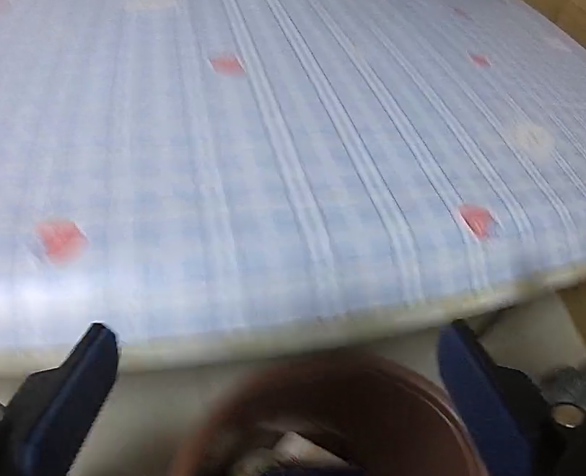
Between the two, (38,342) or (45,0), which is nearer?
(38,342)

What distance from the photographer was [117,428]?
0.587 m

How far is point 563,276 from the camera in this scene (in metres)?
0.288

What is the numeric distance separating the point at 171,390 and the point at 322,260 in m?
0.504

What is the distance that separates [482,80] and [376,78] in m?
0.136

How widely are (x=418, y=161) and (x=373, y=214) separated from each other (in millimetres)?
71

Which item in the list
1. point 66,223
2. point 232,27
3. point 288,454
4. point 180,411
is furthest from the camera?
point 180,411

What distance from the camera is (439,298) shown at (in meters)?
0.253

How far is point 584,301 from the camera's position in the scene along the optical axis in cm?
81.9

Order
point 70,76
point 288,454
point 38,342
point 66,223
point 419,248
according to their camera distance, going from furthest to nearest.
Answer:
1. point 288,454
2. point 70,76
3. point 419,248
4. point 66,223
5. point 38,342

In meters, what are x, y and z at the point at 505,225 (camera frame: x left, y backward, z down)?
(-0.145, -0.279, -0.006)

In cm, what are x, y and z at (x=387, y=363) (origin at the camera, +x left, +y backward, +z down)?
(-8.2, -36.9, 10.9)

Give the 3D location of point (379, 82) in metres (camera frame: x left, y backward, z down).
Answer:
(-0.077, -0.366, -0.134)

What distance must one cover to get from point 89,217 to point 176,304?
0.070 m

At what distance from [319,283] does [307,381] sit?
18.5cm

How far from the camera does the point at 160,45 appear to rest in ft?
1.150

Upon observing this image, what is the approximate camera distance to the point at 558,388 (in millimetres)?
380

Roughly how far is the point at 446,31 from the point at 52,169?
1.544 ft

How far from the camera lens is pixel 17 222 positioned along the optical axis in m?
0.213

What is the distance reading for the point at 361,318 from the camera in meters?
0.237

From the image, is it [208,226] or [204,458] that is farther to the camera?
[204,458]

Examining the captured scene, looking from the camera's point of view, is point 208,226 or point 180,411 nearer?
point 208,226

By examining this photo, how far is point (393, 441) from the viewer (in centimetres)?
43.4
